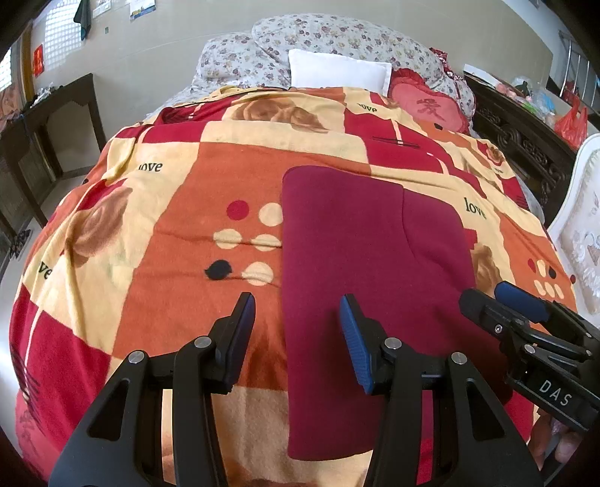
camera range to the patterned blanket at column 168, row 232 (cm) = 23.1
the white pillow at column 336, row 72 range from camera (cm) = 67.5
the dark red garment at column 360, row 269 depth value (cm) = 17.5
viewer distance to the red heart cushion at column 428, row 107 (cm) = 70.1
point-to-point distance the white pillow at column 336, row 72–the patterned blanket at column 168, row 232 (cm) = 82.2
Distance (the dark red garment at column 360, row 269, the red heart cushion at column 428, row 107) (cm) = 91.5
